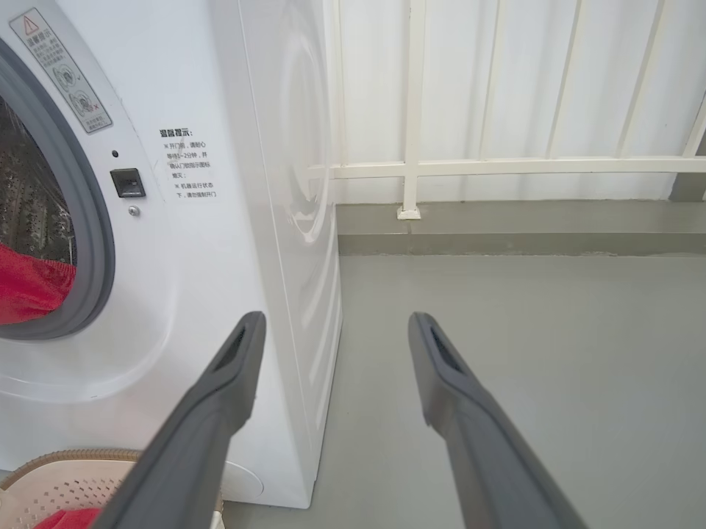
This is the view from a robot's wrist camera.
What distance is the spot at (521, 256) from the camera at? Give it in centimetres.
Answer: 114.3 cm from the camera.
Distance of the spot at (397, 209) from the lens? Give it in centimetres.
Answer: Maybe 133.5 cm.
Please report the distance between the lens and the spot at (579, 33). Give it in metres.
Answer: Estimated at 0.997 m.
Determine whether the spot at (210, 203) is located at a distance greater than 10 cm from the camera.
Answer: Yes.
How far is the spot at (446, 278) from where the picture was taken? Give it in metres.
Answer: It's 1.047 m away.
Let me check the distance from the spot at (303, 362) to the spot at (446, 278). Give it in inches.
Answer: I get 27.5 in.
